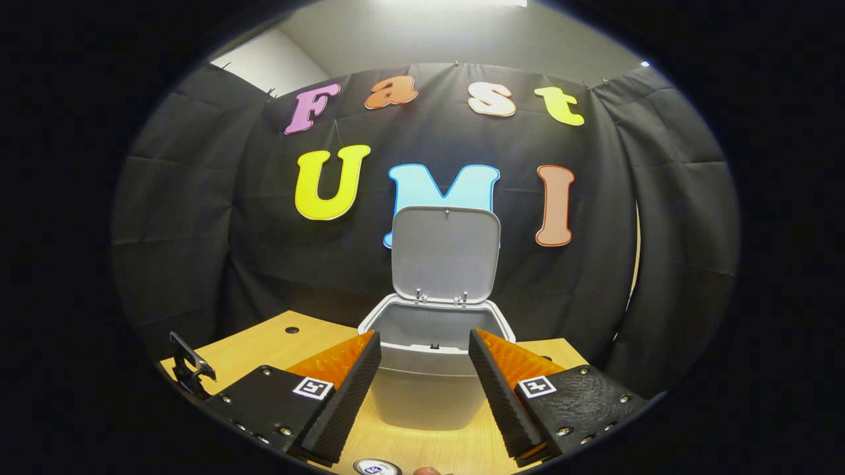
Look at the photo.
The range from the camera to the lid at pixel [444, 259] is 37.8 centimetres.
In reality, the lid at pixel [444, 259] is 19.2 centimetres wide.
